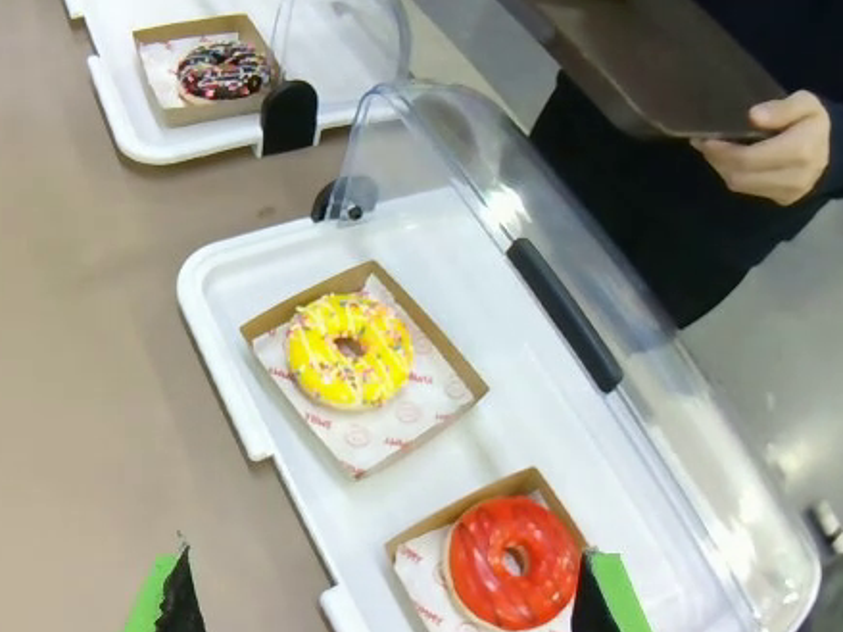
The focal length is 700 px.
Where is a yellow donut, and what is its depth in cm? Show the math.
Position in the image: (346, 342)
Edge pixels: (287, 352), (411, 352)
Apparent size = 411 − 287 = 124 px
Actual size ≈ 9.4 cm
Depth = focal length × actual size ÷ apparent size = 700 × 9.4 ÷ 124 = 53.1 cm
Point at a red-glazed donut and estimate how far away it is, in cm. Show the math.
Position in the image: (509, 533)
Edge pixels: (512, 498), (512, 631)
Apparent size = 631 − 498 = 133 px
Actual size ≈ 9.0 cm
Depth = focal length × actual size ÷ apparent size = 700 × 9.0 ÷ 133 = 47.4 cm
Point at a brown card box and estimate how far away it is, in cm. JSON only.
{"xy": [521, 485], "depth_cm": 48.1}
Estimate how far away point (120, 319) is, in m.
0.514
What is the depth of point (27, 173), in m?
0.566
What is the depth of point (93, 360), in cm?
49.4
